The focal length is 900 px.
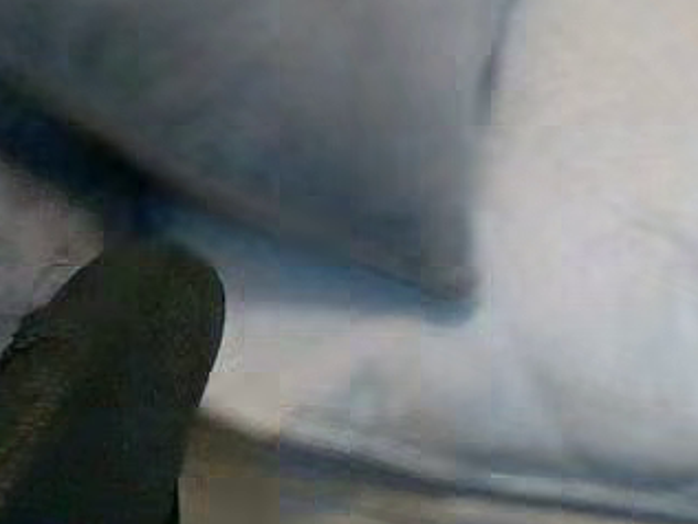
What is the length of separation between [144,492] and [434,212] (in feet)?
1.041

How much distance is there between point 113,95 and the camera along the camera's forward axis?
0.363 metres

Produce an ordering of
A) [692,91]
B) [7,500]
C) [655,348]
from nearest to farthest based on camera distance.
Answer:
1. [7,500]
2. [655,348]
3. [692,91]

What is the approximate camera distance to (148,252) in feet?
0.318

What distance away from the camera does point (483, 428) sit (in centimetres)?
40.5

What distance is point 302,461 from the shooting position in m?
0.433

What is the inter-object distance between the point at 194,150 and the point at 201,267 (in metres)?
0.286

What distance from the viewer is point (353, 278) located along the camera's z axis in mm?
416

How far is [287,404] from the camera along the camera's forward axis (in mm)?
408

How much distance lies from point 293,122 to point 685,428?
8.59 inches

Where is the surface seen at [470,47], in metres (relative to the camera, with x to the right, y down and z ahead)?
(0.053, -0.094, 0.384)

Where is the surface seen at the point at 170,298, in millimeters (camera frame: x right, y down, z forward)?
(-17, 4, 90)

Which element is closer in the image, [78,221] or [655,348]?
[78,221]

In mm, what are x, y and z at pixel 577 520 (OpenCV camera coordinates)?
(108, 122, 418)

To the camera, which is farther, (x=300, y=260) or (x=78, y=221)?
(x=300, y=260)

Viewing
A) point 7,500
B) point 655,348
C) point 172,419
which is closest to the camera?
point 7,500

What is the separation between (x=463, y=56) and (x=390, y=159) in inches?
2.16

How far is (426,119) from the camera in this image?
0.371 metres

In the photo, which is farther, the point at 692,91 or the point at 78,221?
the point at 692,91

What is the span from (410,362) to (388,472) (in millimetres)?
60

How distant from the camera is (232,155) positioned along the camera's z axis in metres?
0.379

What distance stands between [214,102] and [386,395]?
5.82 inches

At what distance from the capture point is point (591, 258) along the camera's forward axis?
41.8 cm
